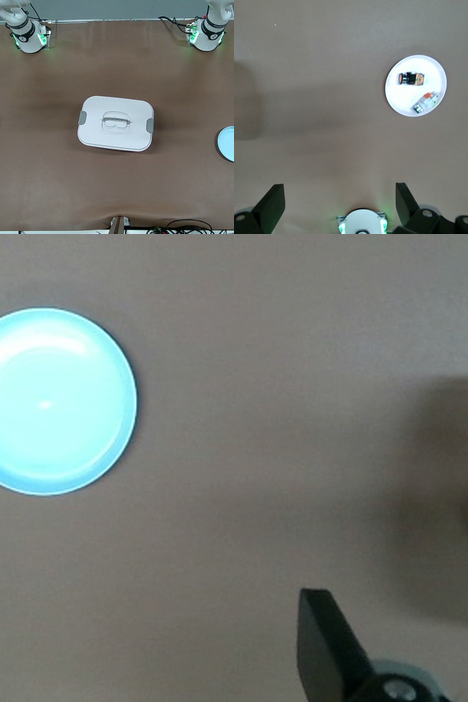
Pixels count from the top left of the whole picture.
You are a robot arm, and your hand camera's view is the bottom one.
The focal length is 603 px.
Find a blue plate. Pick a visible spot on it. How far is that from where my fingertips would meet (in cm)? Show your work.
Where the fingertips would meet: at (120, 622), depth ≈ 16.4 cm
Blue plate: at (42, 400), depth ≈ 60.9 cm
Ahead = object depth - fingertip depth = 60.9 - 16.4 = 44.5 cm
Right of the fingertips ≈ -10.7 cm
Down from the fingertips ≈ -5.7 cm
Distance = sqrt(ahead^2 + right^2 + down^2) = sqrt(44.5^2 + (-10.7)^2 + (-5.7)^2) = 46.1 cm
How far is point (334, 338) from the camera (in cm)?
61.1
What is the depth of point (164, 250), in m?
0.608
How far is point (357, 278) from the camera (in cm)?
60.9
